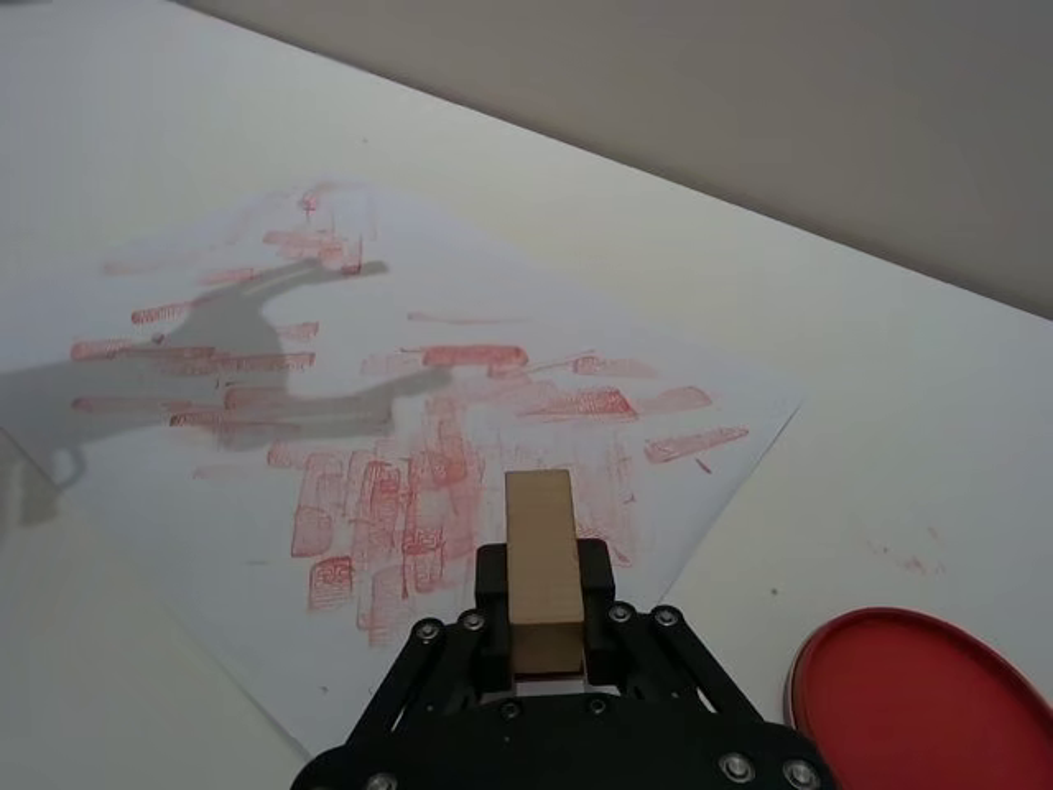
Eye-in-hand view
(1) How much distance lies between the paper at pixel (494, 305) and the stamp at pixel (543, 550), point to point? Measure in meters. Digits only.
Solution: 0.148
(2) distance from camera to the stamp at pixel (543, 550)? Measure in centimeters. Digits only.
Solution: 15.6
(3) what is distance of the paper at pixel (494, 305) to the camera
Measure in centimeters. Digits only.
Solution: 28.2
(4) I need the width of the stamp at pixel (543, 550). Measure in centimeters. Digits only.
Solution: 1.7
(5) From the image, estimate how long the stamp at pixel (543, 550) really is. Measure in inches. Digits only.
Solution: 1.9
